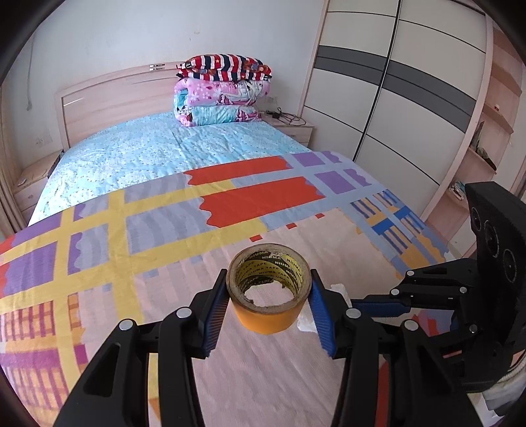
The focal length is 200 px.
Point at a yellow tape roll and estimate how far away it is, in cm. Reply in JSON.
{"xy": [265, 263], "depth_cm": 12.4}
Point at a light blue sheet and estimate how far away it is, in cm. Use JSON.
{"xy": [150, 147], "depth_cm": 87.1}
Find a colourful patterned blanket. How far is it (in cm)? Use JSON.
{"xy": [135, 251], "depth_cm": 17.7}
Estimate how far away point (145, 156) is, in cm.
80.3
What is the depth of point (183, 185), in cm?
26.3
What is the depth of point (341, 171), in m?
0.384
